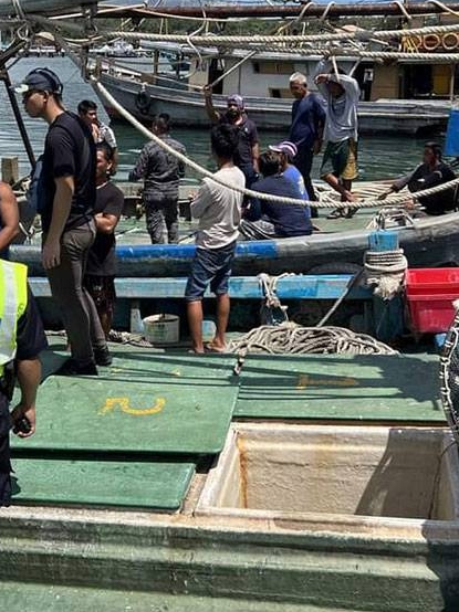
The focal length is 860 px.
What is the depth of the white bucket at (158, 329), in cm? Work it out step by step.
Endpoints: (143, 329), (179, 329)
True span ~ 29.5 cm
Span in the image = 179 - 143 = 36 px
Depth = focal length * true span / span in the image = 860 * 29.5 / 36 = 704.7 cm
